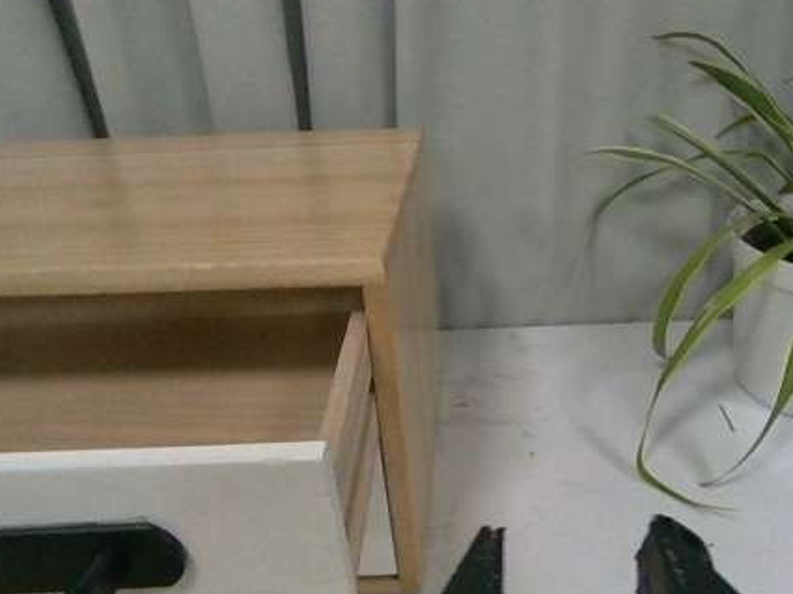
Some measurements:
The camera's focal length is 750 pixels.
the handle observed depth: 23.7cm
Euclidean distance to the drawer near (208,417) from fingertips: 30.7cm
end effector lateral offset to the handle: left 15.8cm
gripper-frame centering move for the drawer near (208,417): left 14.5cm, down 13.6cm
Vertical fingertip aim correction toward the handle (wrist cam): down
